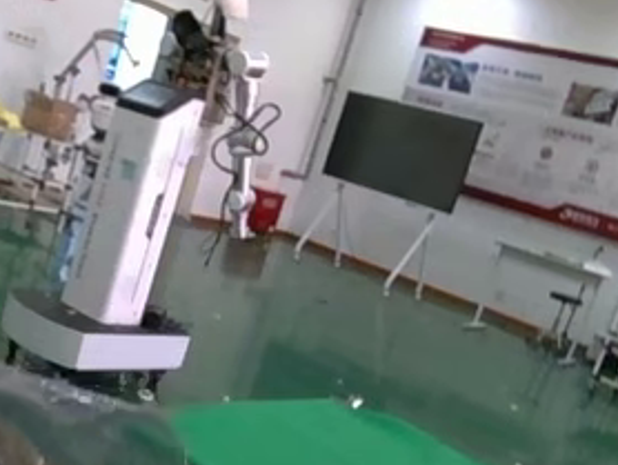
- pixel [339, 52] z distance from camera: 8.31 meters
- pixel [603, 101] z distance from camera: 7.39 meters
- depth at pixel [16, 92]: 6.18 meters
